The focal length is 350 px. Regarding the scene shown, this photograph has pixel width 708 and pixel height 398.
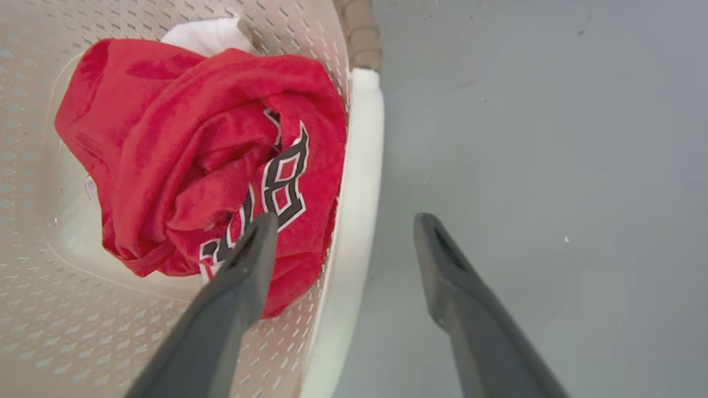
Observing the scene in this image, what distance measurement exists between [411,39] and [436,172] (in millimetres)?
100

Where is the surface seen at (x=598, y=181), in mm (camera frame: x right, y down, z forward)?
(175, -13, 256)

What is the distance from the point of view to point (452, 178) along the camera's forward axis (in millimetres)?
265

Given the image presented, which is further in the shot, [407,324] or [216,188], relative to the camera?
[407,324]

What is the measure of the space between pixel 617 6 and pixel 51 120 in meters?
0.45

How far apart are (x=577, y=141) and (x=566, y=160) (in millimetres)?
15

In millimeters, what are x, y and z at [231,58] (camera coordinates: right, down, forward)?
(-69, -79, 195)

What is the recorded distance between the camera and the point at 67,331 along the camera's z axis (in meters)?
0.22

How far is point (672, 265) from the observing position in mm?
256

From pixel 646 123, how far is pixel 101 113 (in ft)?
1.18

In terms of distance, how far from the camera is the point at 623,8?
247 millimetres

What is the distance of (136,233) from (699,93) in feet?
1.27

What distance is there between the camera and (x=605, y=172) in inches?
10.05

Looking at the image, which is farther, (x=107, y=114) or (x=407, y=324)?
(x=407, y=324)

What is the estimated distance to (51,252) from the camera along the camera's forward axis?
0.29 metres

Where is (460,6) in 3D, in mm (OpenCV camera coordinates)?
(76, -140, 257)

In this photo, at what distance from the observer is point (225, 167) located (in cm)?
19.6

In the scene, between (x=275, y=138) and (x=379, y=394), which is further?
(x=379, y=394)

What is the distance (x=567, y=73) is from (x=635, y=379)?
0.23 meters

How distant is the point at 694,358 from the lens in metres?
0.26

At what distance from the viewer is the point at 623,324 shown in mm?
261
